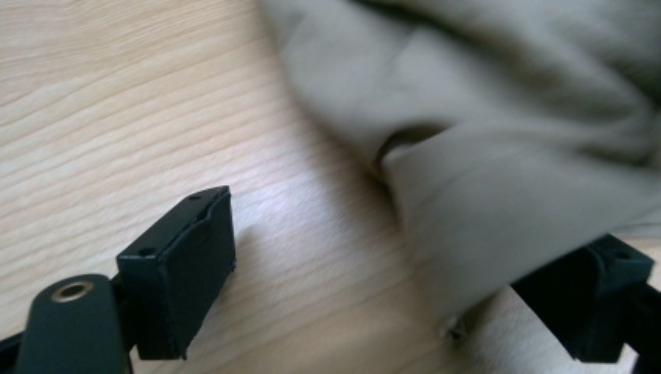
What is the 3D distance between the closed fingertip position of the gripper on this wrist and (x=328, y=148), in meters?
0.024

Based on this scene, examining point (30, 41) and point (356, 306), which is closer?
point (356, 306)

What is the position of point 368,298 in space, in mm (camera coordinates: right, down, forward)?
(11, 32, 98)

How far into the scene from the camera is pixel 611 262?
0.063 m

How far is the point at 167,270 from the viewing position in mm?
60

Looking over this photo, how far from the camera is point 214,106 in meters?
0.127

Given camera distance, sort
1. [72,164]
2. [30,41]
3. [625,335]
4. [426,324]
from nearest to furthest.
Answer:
[625,335], [426,324], [72,164], [30,41]

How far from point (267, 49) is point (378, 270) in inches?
3.90

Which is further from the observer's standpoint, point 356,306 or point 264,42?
point 264,42

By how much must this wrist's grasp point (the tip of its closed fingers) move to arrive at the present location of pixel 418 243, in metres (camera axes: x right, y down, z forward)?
(0.014, 0.007, -0.024)

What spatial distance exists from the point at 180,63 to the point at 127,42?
0.089 ft

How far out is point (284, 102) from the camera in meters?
0.127

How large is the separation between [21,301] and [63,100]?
74mm

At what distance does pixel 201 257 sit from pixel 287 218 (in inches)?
1.53

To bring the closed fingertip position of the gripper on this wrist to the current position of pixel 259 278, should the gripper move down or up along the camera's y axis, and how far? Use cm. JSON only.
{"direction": "down", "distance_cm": 1.9}

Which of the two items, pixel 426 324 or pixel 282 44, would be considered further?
pixel 282 44

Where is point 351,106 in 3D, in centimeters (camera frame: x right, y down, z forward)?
(0.6, -2.4, 10.2)

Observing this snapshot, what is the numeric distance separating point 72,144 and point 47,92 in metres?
0.029

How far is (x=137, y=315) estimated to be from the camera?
6.2 centimetres

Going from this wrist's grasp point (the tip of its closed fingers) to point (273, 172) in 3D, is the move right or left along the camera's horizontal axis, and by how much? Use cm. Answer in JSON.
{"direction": "left", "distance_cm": 2.9}

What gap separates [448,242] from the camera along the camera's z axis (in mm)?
86

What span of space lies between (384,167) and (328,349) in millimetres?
53

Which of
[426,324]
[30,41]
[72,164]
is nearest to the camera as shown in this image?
[426,324]

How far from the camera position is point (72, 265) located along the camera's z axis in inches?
3.98

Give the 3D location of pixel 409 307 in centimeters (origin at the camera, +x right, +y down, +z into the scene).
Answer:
(2.2, 3.5, 9.7)

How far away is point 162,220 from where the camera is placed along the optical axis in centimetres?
7.1

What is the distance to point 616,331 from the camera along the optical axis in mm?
65
